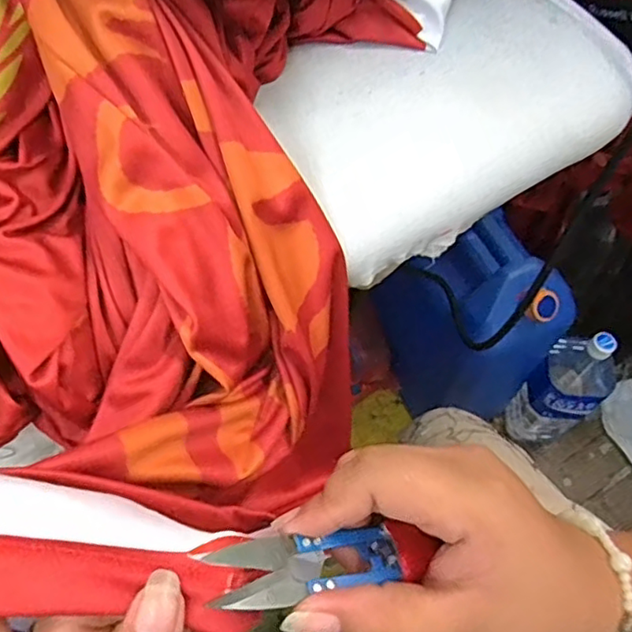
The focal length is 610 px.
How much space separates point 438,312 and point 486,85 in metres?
0.433

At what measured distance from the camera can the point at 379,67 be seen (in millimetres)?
413

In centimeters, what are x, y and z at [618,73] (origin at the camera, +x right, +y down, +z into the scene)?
(21.0, -16.8, 42.3)

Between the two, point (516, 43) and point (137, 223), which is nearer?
point (137, 223)

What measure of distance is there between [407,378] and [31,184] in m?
0.783

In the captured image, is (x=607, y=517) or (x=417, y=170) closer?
(x=417, y=170)

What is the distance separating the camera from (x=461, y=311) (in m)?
0.738

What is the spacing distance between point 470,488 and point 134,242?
19.0 centimetres

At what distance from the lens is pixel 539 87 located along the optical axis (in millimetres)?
414

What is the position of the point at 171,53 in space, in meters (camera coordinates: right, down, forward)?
(-0.071, -0.129, 0.299)

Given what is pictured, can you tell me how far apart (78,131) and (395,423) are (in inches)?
34.70

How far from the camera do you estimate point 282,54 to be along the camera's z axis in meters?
0.399

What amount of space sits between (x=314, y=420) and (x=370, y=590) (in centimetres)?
22.2

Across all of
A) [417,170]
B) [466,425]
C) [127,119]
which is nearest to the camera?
[127,119]

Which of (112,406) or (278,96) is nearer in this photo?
(112,406)

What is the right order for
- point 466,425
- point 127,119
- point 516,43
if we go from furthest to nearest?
point 466,425 → point 516,43 → point 127,119

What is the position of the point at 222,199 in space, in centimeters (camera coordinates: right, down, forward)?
(-4.8, -6.0, 31.5)

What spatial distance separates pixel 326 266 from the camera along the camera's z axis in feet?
1.169

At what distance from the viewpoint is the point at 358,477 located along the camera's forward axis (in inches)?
8.34

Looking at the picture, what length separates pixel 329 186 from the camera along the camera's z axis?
36.8cm

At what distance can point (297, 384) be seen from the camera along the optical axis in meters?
0.359

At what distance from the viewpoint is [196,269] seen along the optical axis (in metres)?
0.306

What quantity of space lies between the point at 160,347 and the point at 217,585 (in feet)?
0.446
